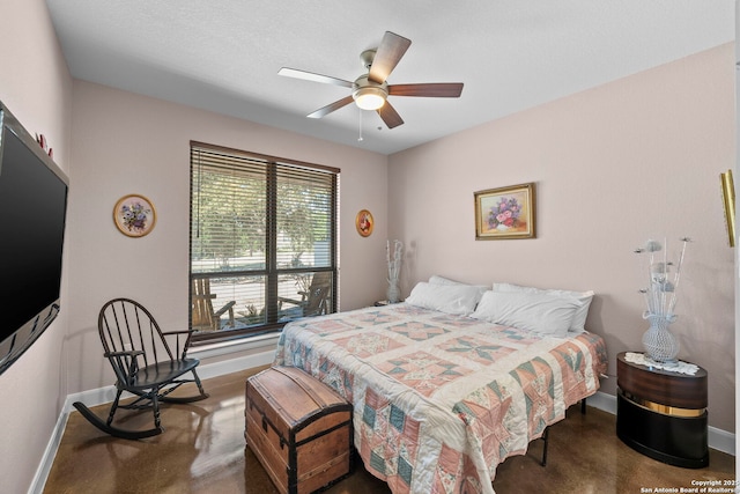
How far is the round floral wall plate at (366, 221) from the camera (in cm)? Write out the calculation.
Edges: (365, 209), (365, 237)
Actual span ~ 41.1 cm
Apparent span = 237 - 209 = 28 px
Focal length ~ 310 px
Depth = focal length * actual span / apparent span = 310 * 41.1 / 28 = 455.0 cm
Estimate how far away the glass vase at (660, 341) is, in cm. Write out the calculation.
Edges: (660, 315), (660, 363)
Actual span ~ 32.5 cm
Apparent span = 363 - 315 = 48 px
Depth = focal length * actual span / apparent span = 310 * 32.5 / 48 = 209.9 cm
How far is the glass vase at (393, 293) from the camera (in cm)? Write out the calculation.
Edges: (393, 281), (393, 303)
Actual span ~ 31.4 cm
Apparent span = 303 - 281 = 22 px
Depth = focal length * actual span / apparent span = 310 * 31.4 / 22 = 442.5 cm
